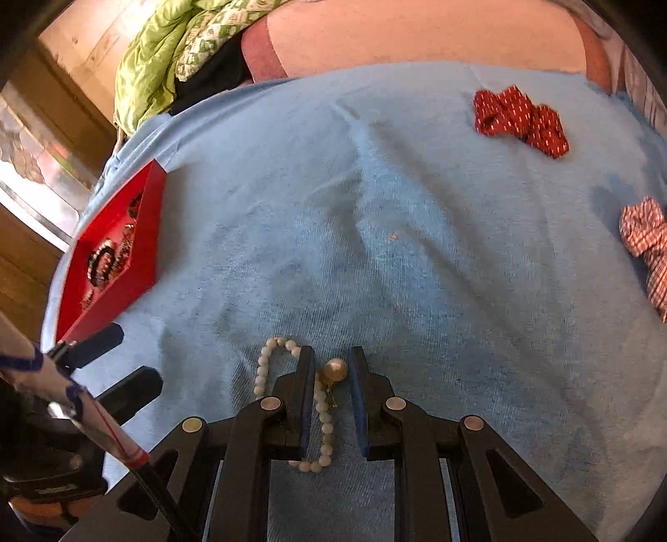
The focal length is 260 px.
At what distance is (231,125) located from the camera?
0.32 metres

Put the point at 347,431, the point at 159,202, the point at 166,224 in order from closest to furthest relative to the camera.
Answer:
the point at 347,431
the point at 166,224
the point at 159,202

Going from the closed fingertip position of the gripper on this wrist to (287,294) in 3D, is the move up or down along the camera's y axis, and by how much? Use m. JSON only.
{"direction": "up", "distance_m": 0.032}

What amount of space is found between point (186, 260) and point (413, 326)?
18.9cm

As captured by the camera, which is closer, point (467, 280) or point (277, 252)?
point (467, 280)

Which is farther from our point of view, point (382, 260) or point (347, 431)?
point (382, 260)

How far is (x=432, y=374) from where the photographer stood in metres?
0.11

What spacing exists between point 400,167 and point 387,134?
0.167 feet

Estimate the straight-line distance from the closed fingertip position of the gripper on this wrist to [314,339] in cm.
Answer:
1.3

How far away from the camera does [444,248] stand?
132mm

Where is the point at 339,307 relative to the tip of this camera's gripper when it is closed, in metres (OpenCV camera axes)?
(0.004, -0.026, 0.009)

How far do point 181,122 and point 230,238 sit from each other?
1.414 ft

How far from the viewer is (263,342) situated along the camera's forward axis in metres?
0.14

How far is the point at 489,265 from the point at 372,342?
0.252 feet

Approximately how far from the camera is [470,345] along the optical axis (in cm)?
10.6

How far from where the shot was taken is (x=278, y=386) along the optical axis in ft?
0.29

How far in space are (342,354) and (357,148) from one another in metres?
0.17

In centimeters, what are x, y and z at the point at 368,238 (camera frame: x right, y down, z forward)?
(2.3, -2.9, 15.1)

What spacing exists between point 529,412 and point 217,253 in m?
0.23

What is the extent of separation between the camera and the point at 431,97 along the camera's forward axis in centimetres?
20.6

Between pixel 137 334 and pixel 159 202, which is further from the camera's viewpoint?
pixel 159 202

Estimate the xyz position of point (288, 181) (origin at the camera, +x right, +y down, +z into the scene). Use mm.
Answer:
(-34, -88, 199)

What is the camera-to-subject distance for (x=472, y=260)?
0.12m

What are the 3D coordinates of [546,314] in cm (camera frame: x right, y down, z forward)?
(11.4, 1.4, 9.7)

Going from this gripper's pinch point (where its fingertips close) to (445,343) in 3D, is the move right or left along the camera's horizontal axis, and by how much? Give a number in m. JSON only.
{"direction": "right", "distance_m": 0.054}

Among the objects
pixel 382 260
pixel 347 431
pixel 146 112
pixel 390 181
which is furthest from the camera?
pixel 146 112

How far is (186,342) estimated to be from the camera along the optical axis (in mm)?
159
